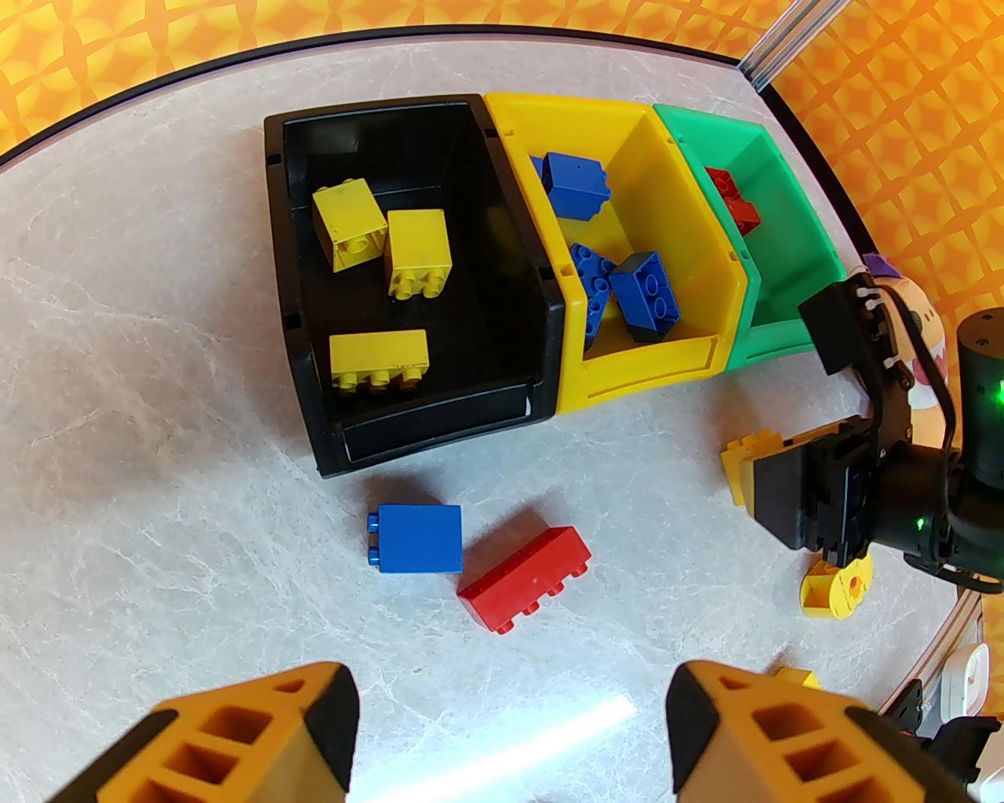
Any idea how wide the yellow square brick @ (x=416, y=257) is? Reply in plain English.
I'd estimate 3.4cm.
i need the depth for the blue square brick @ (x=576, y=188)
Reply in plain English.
Estimated at 30.5cm.
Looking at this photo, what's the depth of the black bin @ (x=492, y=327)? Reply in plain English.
Depth: 29.1cm.
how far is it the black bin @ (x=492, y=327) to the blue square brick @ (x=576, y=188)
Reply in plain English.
Close to 10.8cm.
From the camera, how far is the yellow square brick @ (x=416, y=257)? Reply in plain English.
I'd estimate 26.3cm.
